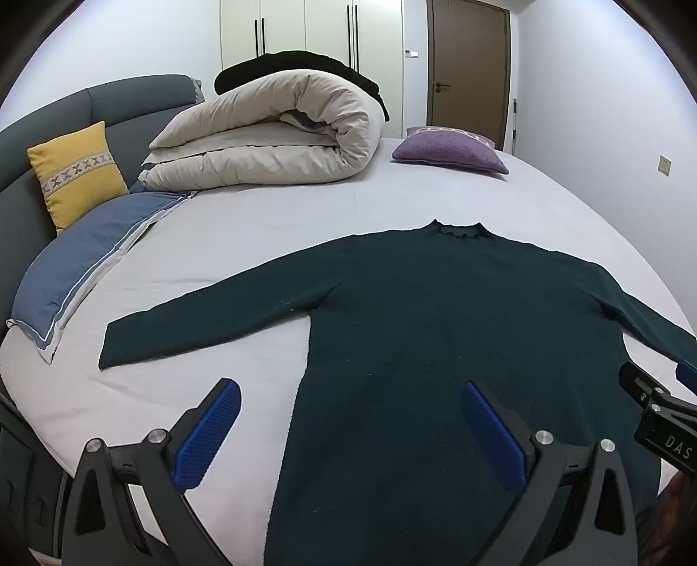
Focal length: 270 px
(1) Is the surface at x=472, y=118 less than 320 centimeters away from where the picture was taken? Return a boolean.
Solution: true
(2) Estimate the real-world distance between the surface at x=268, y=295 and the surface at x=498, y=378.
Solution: 29 centimeters
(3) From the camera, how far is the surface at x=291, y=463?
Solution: 19 centimeters
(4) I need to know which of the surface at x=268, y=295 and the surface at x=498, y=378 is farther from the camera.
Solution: the surface at x=268, y=295
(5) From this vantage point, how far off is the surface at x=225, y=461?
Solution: 19 centimeters
